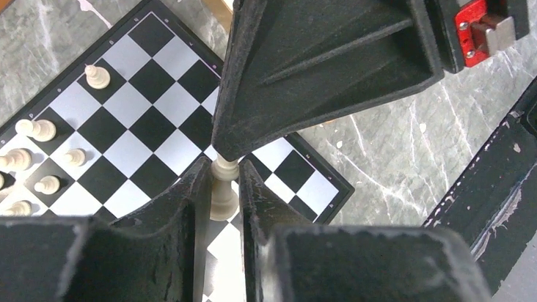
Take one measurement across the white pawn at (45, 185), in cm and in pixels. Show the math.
Real size ≈ 2.0 cm
Edge pixels: (34, 185), (59, 185)
Size in the image = 59 − 34 = 25 px
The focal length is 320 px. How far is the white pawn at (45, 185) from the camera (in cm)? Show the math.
Depth = focal length × real size ÷ size in the image = 320 × 2.0 ÷ 25 = 25.6 cm
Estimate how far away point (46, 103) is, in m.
0.278
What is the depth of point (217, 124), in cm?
11.9
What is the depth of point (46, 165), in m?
0.274
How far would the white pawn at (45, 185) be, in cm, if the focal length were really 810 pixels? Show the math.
Depth = focal length × real size ÷ size in the image = 810 × 2.0 ÷ 25 = 64.8 cm
